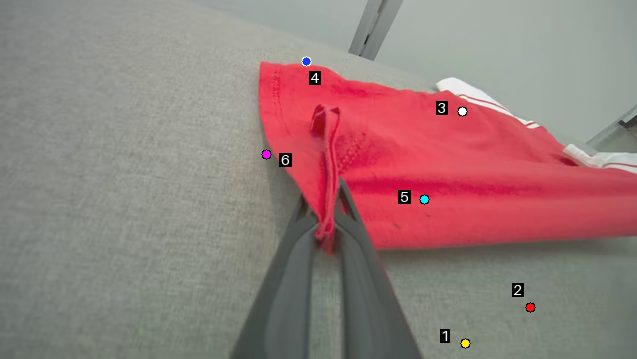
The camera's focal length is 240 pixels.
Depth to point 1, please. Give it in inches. About 5.2 inches.
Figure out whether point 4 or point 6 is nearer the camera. Point 6 sits closer.
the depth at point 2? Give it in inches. 6.2 inches from the camera.
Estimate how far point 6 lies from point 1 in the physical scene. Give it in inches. About 6.4 inches.
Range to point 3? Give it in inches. That's 10.8 inches.
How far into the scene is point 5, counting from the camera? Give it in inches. Its depth is about 6.6 inches.
